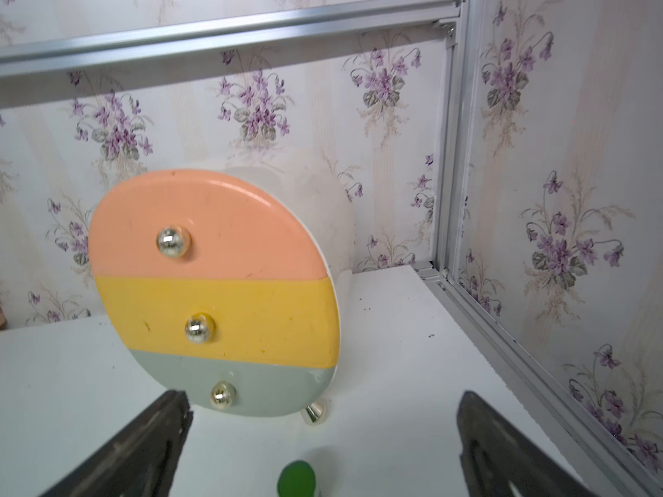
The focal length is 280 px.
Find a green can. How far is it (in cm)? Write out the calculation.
Pixel: (296, 477)
Edges: (278, 478), (315, 478)
Size in the image = 315 - 278 = 37 px
True size: about 3.0 cm
Depth = focal length * true size / size in the image = 280 * 3.0 / 37 = 22.7 cm
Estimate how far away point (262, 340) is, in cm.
24.1
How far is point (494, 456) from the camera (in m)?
0.075
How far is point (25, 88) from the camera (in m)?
0.419
